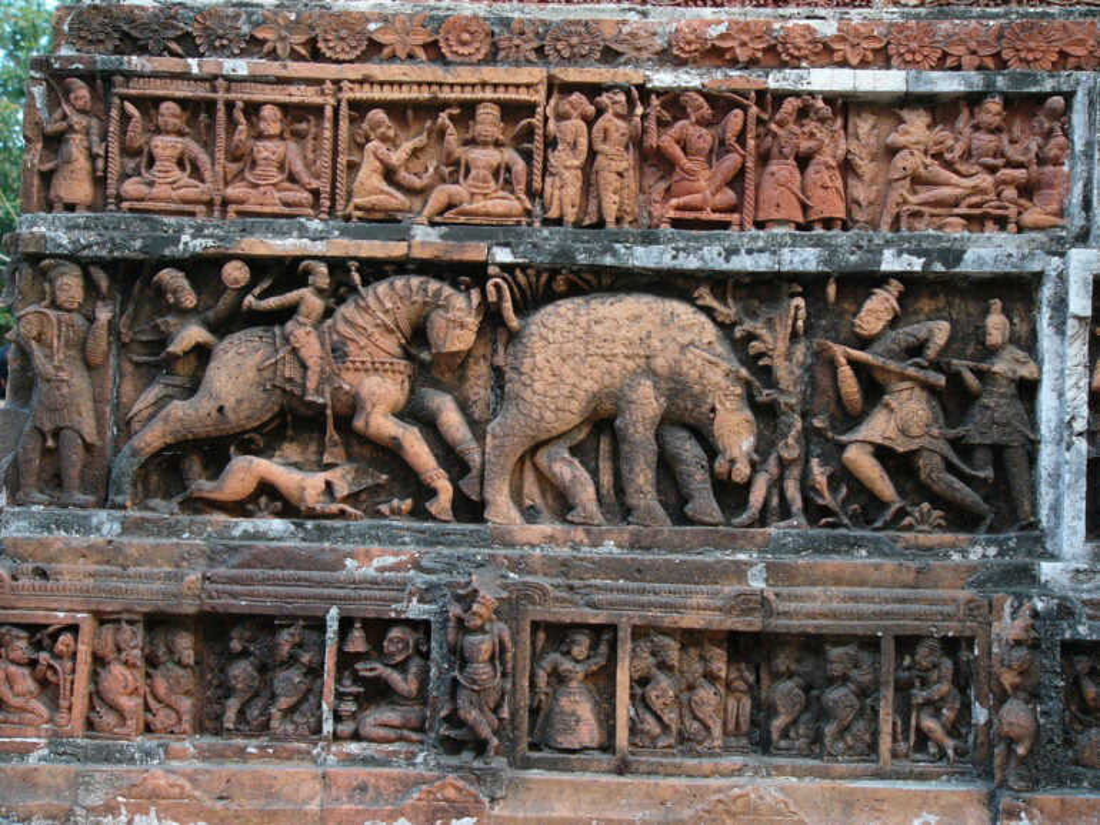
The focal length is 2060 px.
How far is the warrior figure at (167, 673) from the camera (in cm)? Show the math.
Edge pixels: (172, 625), (168, 734)
Actual span ≈ 14.8 cm
Apparent span = √((172 - 168)² + (734 - 625)²) = 109 px
Distance = focal length · actual span / apparent span = 2060 · 14.8 / 109 = 279.7 cm
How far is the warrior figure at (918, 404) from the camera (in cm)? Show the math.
Edge pixels: (893, 279), (955, 507)
Actual span ≈ 32.1 cm
Apparent span = √((955 - 893)² + (507 - 279)²) = 236 px
Distance = focal length · actual span / apparent span = 2060 · 32.1 / 236 = 280.2 cm
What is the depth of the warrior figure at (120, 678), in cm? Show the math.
Edge pixels: (120, 621), (115, 735)
Actual span ≈ 15.6 cm
Apparent span = √((120 - 115)² + (735 - 621)²) = 114 px
Distance = focal length · actual span / apparent span = 2060 · 15.6 / 114 = 281.9 cm
